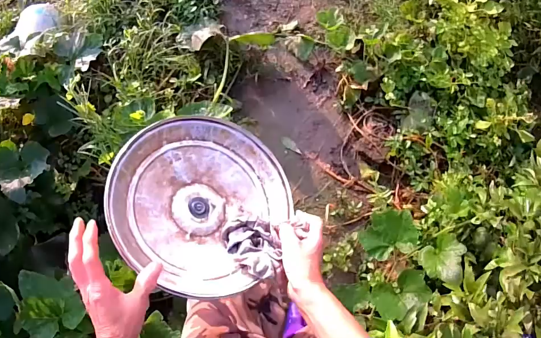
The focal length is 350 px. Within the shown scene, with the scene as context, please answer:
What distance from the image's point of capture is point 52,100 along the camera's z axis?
45.97 inches

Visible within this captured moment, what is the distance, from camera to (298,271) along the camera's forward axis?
42.7cm

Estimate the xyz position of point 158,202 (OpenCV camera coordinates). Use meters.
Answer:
(-0.153, 0.044, 0.459)

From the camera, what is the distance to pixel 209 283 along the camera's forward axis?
431mm

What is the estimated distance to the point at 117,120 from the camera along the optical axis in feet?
3.468

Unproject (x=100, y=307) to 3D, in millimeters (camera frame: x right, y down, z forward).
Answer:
(-177, 142, 313)

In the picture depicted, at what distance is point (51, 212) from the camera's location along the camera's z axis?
3.761 feet

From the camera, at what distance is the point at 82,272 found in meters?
0.318

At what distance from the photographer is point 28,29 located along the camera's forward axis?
107.1 centimetres

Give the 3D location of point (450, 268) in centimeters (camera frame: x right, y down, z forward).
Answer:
(49.7, 25.4, 83.6)

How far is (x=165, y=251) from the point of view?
433 mm

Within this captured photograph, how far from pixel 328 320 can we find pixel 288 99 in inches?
44.43

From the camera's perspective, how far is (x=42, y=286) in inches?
33.87

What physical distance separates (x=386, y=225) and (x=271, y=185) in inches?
24.78
